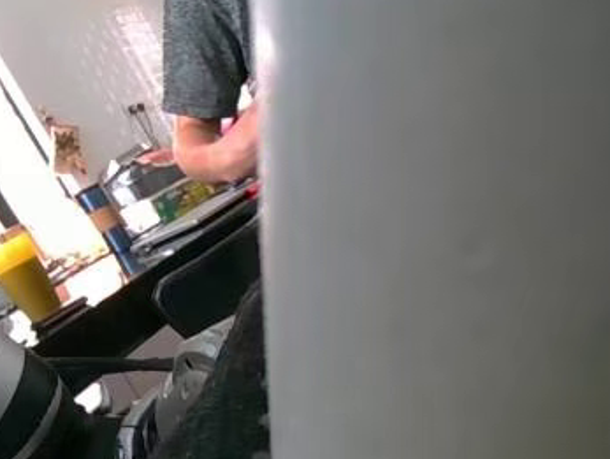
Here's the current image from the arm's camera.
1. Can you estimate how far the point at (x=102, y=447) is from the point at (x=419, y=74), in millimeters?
The distance separating the point at (x=419, y=74) and the point at (x=102, y=447) is roughly 306 millimeters.
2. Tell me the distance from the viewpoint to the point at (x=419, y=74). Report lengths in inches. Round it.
The distance between the lens and the point at (x=419, y=74) is 3 inches.
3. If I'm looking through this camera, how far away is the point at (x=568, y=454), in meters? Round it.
From where the picture was taken, the point at (x=568, y=454) is about 0.06 meters away.
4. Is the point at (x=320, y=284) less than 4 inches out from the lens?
yes
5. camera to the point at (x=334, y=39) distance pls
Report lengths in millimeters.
From the viewpoint of this photo, the point at (x=334, y=39) is 72 millimeters away.
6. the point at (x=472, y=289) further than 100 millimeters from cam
no
